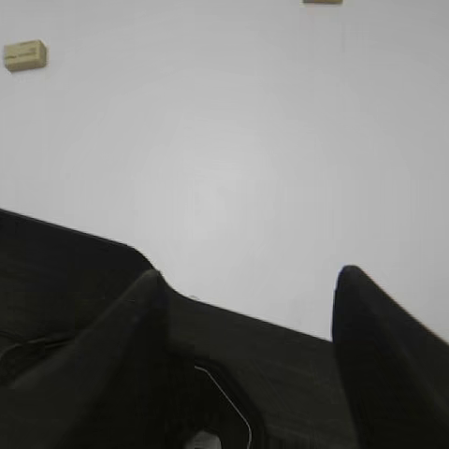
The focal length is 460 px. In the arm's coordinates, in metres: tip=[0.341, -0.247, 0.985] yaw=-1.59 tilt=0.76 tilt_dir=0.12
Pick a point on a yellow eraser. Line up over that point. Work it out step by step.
Yellow eraser: pixel (24, 55)
Spot straight below the gripper: (298, 353)
Offset right in the picture ≈ -0.211 m
Offset up in the picture ≈ 0.233 m
Picture right, in the arm's axes = (cos(yaw), sin(yaw)) = (cos(-1.59), sin(-1.59)) = (-0.019, -1.000)
Picture up, in the arm's axes = (-sin(yaw), cos(yaw)) = (1.000, -0.019)
Move = offset right · picture right + offset up · picture up = -0.211 · (-0.019, -1.000) + 0.233 · (1.000, -0.019) = (0.237, 0.207) m
Target = tip + move = (0.341, -0.247) + (0.237, 0.207) = (0.578, -0.040) m
Length of the move = √(0.237² + 0.207²) = 0.315 m
Lined up before the move (within 0.02 m)? 0.315 ≥ 0.02, so no
